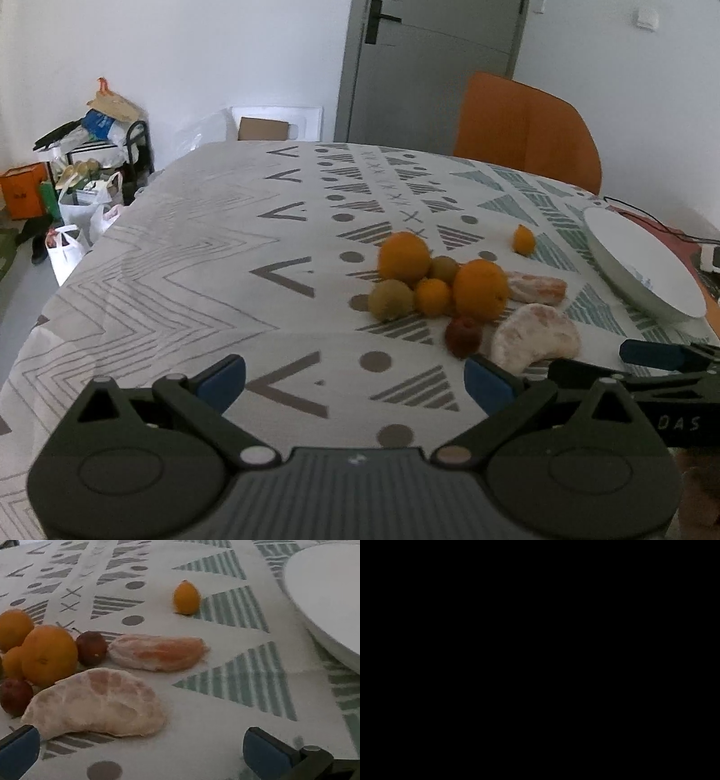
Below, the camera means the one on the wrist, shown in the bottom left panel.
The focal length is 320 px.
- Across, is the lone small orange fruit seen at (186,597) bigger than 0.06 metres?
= No
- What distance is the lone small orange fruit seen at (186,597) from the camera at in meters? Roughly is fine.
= 0.26
